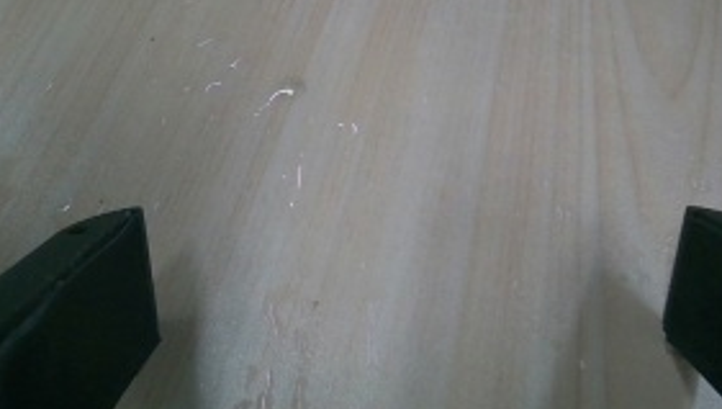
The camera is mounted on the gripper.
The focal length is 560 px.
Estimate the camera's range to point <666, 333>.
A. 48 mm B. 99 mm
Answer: B. 99 mm
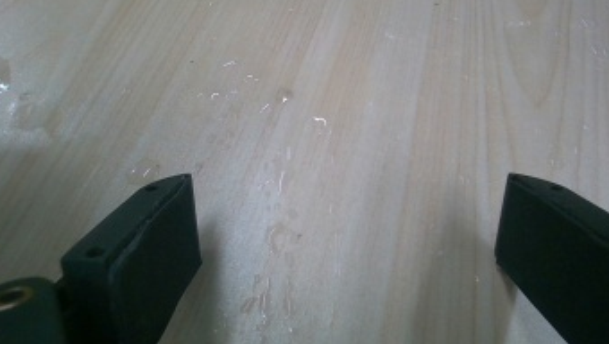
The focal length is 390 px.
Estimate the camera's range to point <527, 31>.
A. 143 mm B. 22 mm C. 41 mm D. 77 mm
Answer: A. 143 mm
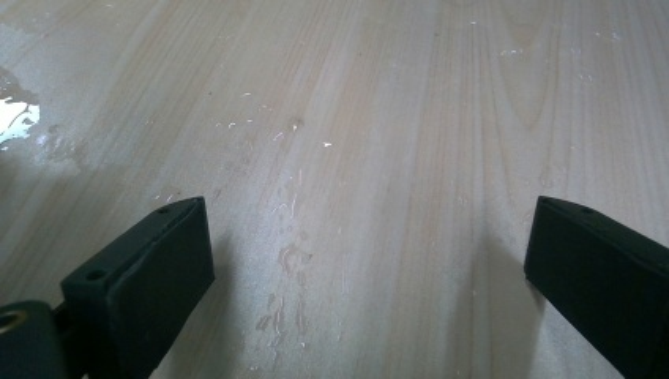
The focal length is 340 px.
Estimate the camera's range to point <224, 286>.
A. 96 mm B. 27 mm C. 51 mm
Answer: A. 96 mm
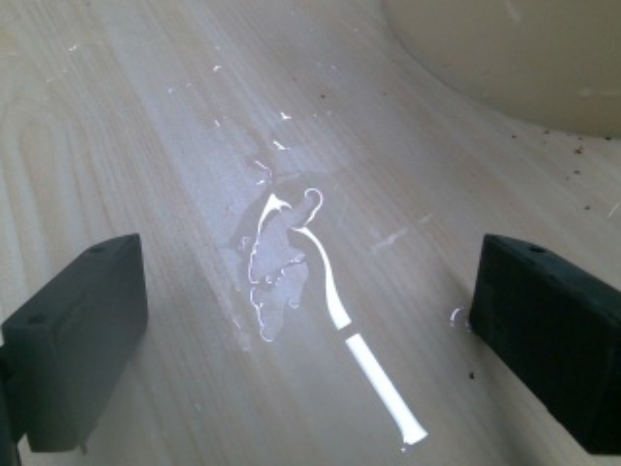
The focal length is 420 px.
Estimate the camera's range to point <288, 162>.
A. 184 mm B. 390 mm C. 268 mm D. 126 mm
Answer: D. 126 mm
